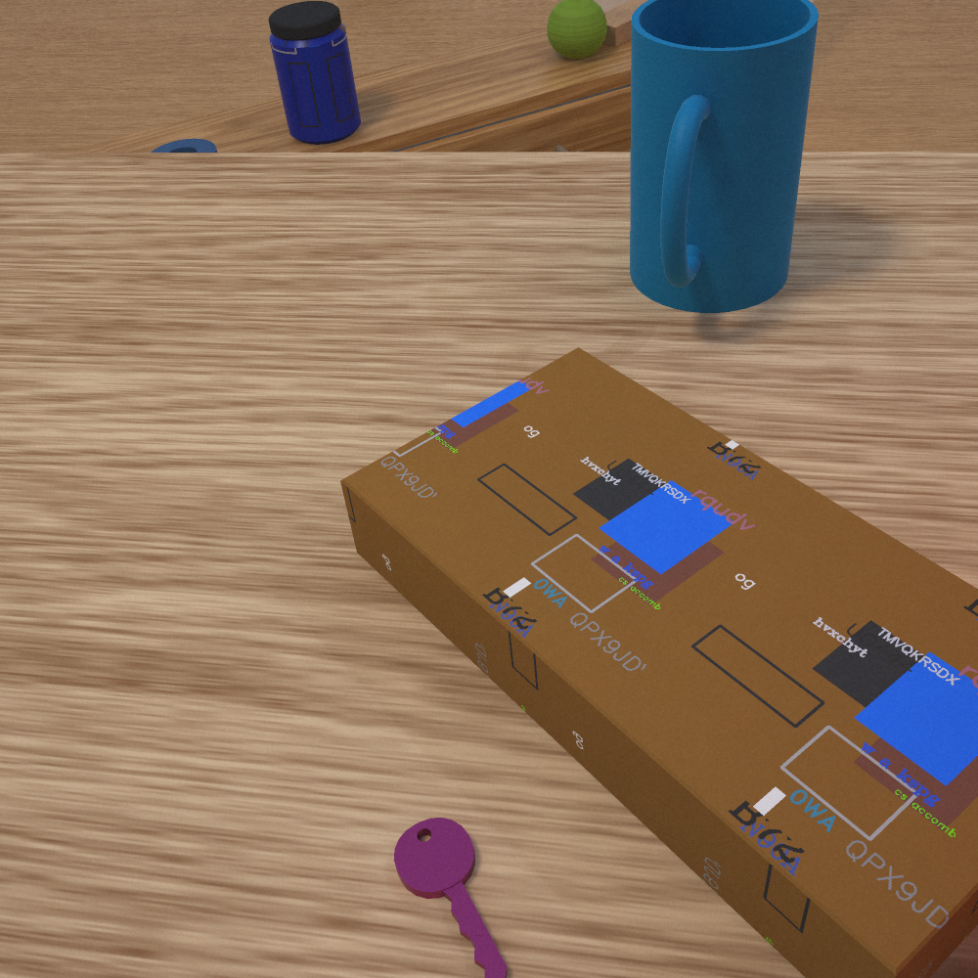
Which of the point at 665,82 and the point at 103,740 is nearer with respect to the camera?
the point at 103,740

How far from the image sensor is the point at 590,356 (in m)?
0.404

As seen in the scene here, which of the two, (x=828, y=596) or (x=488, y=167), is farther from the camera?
(x=488, y=167)

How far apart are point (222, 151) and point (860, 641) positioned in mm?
1026

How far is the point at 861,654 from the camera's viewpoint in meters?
0.294

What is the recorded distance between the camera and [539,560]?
0.329m

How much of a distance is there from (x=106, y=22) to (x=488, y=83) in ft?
7.836

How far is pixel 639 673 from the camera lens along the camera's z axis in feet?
0.969

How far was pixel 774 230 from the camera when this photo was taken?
1.513 feet

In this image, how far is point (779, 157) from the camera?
43.9 cm

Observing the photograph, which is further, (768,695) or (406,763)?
(406,763)

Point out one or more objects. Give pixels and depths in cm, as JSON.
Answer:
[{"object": "mug", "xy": [731, 150], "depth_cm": 43.0}]

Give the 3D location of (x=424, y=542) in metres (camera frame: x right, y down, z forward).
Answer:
(-0.020, 0.017, 0.339)

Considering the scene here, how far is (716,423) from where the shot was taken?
42.5 centimetres

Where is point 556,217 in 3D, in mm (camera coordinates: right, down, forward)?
(34, -138, 554)

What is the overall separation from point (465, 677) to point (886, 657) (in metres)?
0.126

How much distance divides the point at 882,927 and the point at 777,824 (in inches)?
1.24

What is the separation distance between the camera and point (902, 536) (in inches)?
14.69
